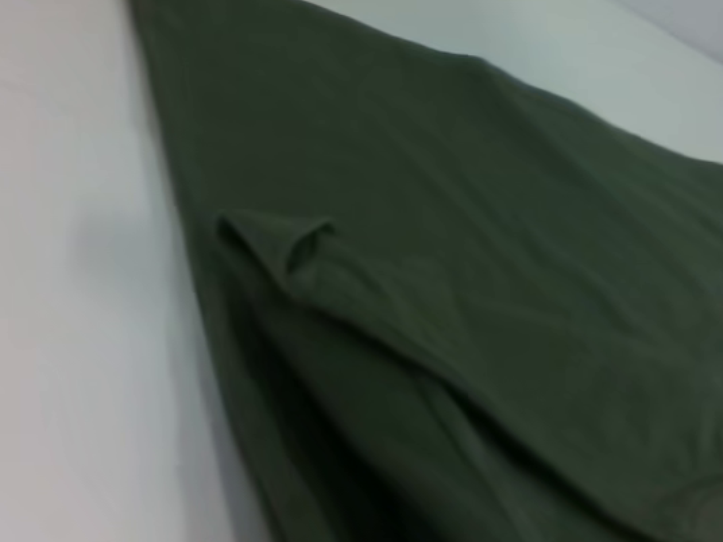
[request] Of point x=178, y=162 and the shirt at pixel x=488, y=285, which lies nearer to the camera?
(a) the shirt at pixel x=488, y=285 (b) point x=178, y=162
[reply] b
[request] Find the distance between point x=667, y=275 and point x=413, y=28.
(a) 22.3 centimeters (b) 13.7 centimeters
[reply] a
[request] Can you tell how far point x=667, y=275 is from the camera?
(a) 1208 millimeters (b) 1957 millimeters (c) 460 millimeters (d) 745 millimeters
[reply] c
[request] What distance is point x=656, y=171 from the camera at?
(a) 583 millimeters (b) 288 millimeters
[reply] a
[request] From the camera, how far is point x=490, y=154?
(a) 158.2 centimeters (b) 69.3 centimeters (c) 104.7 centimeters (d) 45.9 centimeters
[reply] d
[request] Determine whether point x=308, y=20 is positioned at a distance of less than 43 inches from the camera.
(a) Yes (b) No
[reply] a
